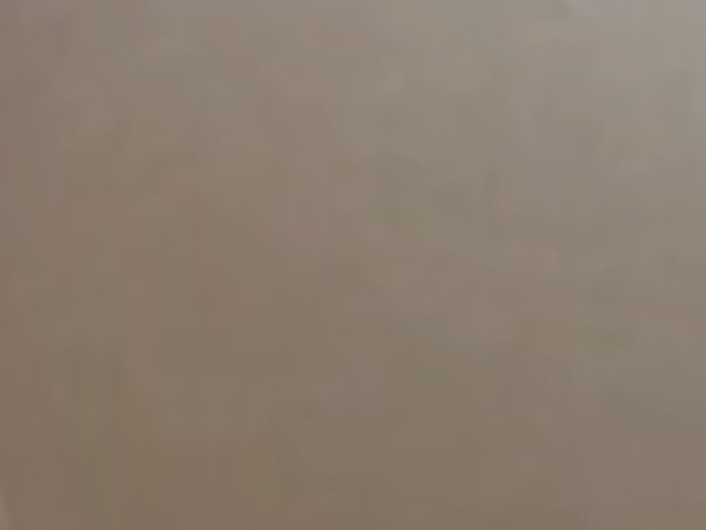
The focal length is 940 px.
Okay, the surface at (675, 41) versus the surface at (609, 519): which one's closer to the camera? -> The surface at (675, 41)
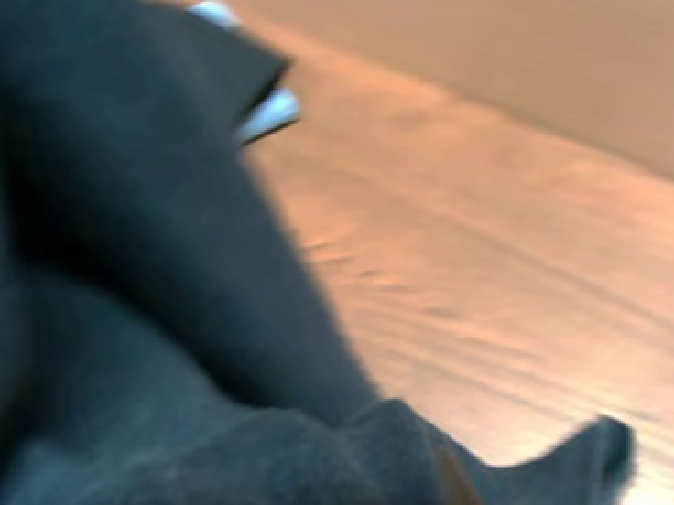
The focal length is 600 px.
Okay, the surface at (466, 81) versus the surface at (440, 339): which one's closer to the camera? -> The surface at (440, 339)
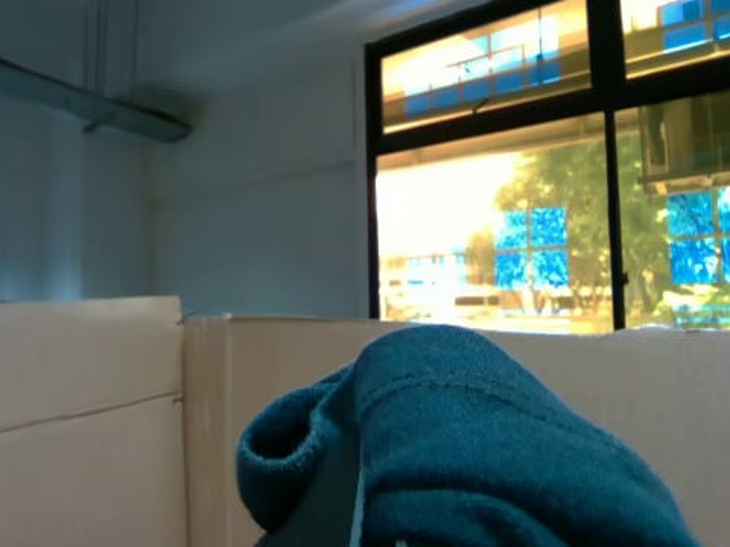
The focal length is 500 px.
Okay, the surface at (388, 145) versus the surface at (362, 347): which one's closer to the camera? -> The surface at (362, 347)
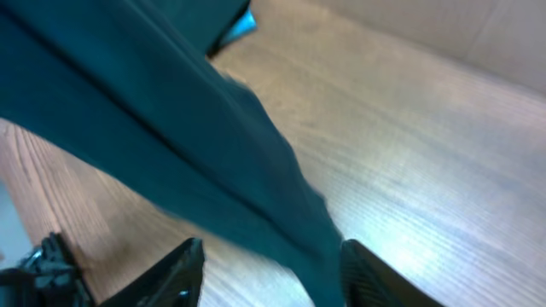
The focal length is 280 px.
Okay, the surface at (187, 37) versus the surface at (338, 99): which one's closer to the camera? -> The surface at (338, 99)
